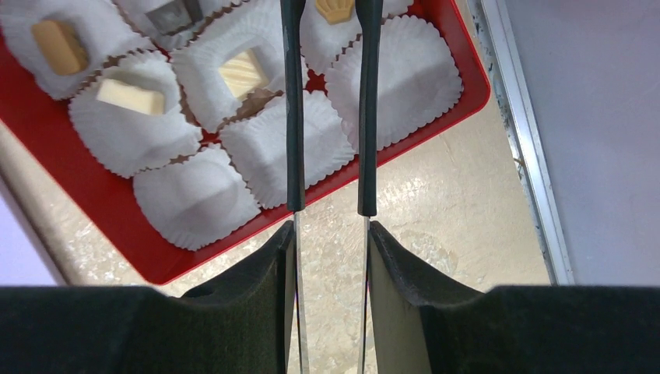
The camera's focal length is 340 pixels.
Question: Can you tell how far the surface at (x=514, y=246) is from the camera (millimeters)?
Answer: 287 mm.

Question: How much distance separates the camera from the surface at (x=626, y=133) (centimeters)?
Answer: I'd estimate 20.6 cm.

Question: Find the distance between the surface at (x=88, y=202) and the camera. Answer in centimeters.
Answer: Maybe 21.1 cm.

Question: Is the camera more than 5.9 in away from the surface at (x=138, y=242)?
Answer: yes

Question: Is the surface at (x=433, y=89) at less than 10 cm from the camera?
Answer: no

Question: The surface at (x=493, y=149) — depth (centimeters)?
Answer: It's 25.9 cm away.

